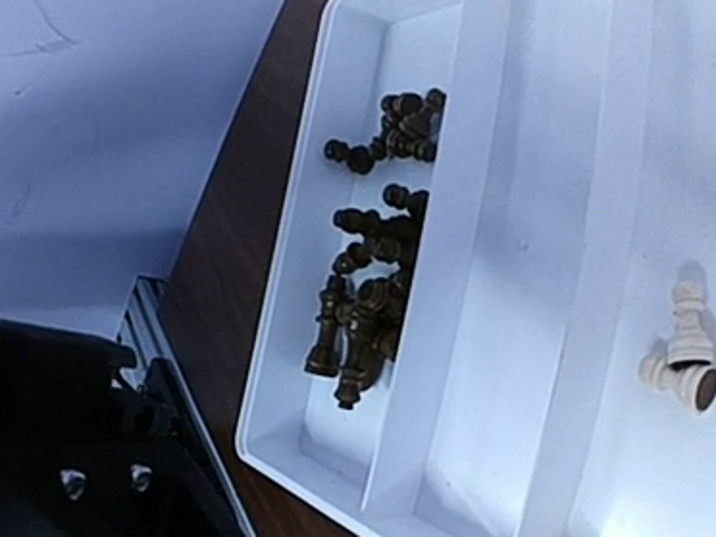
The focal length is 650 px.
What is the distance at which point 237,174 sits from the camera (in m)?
0.50

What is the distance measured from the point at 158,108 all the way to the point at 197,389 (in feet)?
0.82

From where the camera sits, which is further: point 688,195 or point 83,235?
point 83,235

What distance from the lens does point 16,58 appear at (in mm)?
474

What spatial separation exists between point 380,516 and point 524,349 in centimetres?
9.5

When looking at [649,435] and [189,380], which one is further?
[189,380]

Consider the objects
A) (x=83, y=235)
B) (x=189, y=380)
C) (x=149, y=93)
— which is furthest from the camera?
(x=83, y=235)

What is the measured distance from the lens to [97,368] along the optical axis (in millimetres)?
149

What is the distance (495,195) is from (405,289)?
0.197 feet

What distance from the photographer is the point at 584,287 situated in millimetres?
213

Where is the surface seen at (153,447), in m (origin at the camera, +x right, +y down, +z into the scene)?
(-0.047, 0.041, 0.142)

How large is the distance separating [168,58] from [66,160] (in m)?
0.13

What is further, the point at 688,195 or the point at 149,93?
the point at 149,93

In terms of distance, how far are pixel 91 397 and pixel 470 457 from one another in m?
0.17

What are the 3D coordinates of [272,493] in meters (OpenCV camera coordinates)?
(-0.052, 0.139, 0.385)

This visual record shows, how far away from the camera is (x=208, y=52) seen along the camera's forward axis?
53.9cm

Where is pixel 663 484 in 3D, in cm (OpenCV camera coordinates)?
(10.6, 7.1, 20.0)

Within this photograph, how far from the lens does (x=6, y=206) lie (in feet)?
1.78

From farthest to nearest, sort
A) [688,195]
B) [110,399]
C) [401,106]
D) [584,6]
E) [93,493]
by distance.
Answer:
[401,106] → [584,6] → [688,195] → [110,399] → [93,493]

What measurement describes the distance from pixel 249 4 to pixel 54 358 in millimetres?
463

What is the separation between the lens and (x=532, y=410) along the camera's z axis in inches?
9.85

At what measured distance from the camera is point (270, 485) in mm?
388

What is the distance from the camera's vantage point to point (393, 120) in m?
0.33
